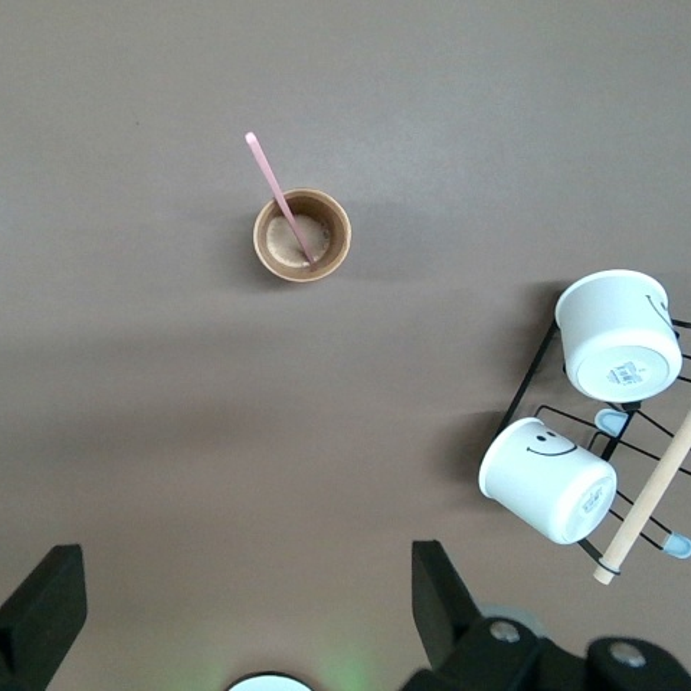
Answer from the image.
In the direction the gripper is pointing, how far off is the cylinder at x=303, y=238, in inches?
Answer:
16.8 inches
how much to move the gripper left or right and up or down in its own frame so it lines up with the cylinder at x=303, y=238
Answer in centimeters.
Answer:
3.1 centimeters to the right / 12.4 centimeters up
